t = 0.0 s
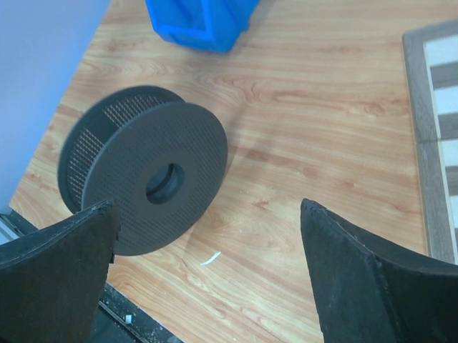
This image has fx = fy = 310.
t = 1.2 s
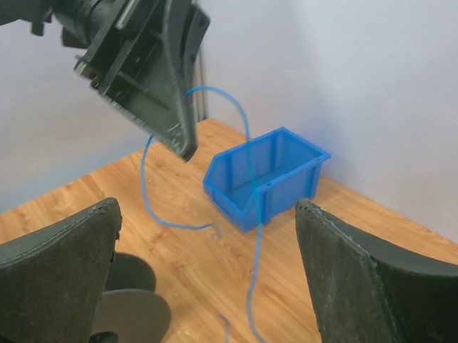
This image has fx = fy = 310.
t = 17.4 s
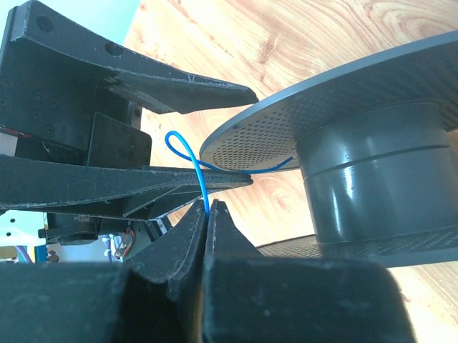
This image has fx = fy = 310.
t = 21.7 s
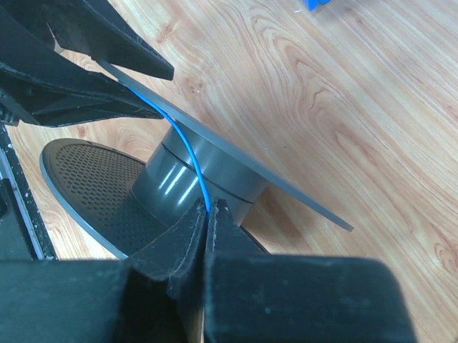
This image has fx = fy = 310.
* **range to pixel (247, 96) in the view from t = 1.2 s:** 0.87 m.
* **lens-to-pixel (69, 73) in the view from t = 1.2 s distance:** 0.71 m.
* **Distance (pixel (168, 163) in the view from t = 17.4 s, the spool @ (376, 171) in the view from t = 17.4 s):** 0.38 m.
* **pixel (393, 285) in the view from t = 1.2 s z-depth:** 0.07 m.
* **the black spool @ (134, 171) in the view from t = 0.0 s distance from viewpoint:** 0.30 m.
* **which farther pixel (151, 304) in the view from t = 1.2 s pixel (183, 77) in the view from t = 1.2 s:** Pixel (151, 304) in the view from t = 1.2 s.
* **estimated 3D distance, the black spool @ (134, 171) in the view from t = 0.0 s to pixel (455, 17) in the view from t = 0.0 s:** 0.41 m.
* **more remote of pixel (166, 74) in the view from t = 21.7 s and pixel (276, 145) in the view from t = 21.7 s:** Pixel (276, 145) in the view from t = 21.7 s.
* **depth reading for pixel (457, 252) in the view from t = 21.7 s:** 0.25 m.
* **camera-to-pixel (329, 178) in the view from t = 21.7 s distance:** 0.29 m.
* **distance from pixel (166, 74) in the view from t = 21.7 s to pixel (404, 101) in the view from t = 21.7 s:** 0.21 m.
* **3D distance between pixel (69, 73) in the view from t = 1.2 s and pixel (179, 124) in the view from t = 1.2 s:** 0.63 m.
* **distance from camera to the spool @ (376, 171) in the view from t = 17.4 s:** 0.14 m.
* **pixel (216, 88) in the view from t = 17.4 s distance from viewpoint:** 0.17 m.
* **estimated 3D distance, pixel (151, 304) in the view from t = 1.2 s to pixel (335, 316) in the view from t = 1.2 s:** 0.36 m.
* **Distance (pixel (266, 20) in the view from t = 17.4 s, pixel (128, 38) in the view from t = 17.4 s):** 0.33 m.
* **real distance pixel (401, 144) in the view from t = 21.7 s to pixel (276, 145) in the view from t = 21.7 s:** 0.11 m.
